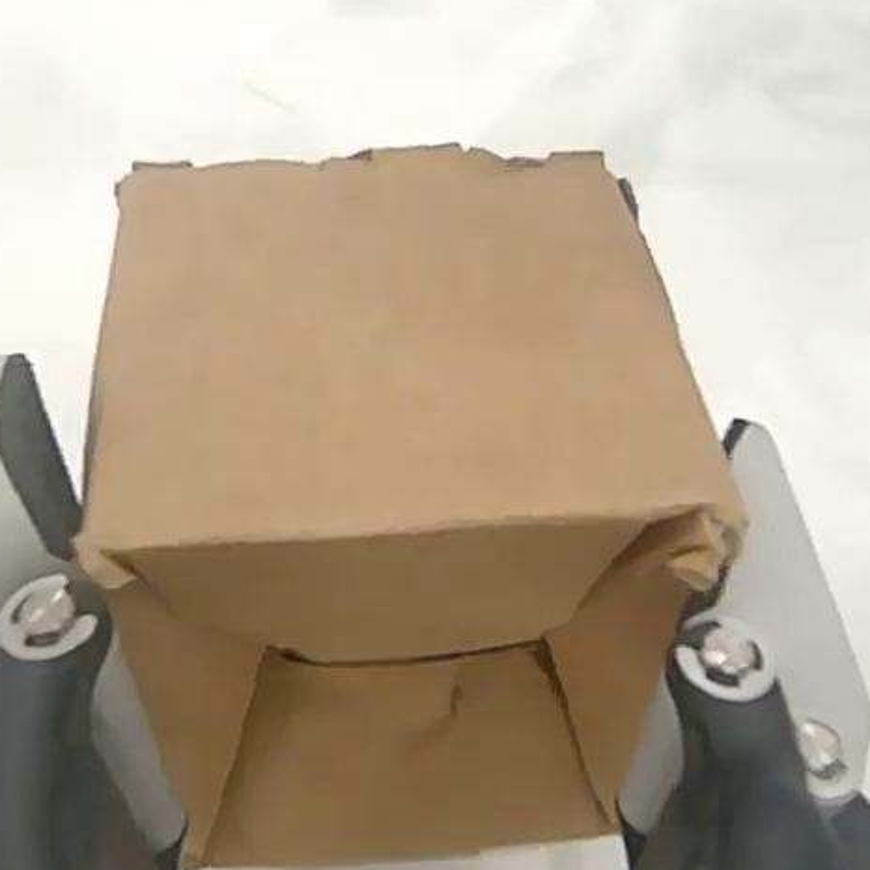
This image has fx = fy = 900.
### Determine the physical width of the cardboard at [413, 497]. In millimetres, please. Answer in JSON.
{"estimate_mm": 71}

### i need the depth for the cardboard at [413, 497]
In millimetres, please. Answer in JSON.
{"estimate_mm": 100}

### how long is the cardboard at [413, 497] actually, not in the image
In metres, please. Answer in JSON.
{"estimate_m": 0.104}

